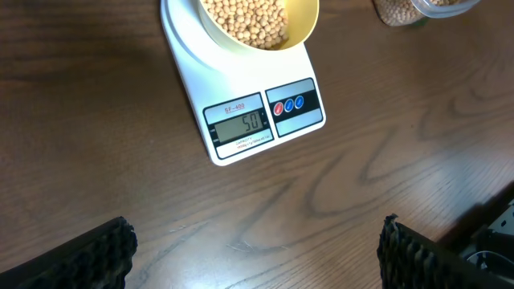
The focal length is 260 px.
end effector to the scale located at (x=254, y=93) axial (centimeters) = 21.1
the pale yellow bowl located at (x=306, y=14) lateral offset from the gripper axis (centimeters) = 4.7 to the right
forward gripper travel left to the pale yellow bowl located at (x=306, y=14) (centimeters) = 21.7
